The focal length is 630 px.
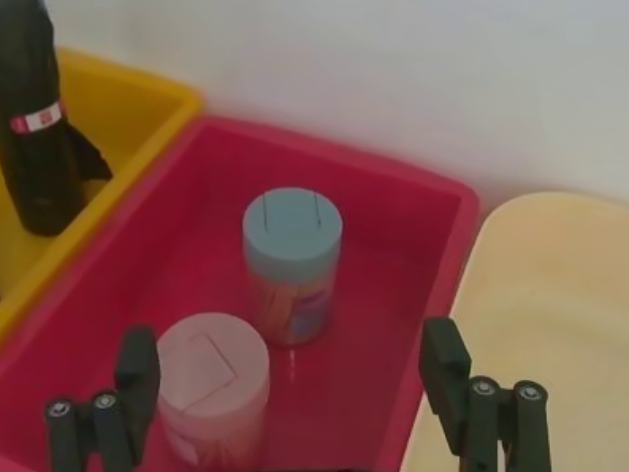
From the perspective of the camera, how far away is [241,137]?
0.38 m

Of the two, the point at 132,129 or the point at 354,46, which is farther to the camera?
the point at 132,129

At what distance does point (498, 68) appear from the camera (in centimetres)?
33.1

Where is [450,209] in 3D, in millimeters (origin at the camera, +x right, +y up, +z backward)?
(76, 15, -359)

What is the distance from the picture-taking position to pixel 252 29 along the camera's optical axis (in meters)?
0.37

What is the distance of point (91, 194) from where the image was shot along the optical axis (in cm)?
40.3

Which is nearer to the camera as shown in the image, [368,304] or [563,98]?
[563,98]

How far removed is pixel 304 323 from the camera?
34.2cm

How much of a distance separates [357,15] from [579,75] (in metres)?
0.12

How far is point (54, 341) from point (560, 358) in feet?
0.90

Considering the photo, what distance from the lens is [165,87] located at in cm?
40.8

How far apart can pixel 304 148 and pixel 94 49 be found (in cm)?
17.8

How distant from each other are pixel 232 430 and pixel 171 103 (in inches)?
9.37

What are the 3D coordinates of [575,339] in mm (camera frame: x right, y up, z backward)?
(151, -60, -375)

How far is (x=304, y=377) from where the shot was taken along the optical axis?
0.35 metres

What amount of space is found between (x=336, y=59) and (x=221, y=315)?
0.18 meters

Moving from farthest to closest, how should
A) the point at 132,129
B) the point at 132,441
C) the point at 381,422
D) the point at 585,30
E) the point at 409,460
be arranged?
the point at 132,129, the point at 381,422, the point at 585,30, the point at 409,460, the point at 132,441

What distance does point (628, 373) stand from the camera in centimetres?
36.3

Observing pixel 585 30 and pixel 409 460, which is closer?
pixel 409 460

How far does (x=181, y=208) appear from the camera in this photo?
384 millimetres

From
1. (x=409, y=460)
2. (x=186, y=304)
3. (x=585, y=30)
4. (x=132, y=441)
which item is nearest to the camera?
(x=132, y=441)

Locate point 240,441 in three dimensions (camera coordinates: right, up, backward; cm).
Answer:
(-3.2, -8.6, -26.2)

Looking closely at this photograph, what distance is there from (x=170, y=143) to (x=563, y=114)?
22.0cm
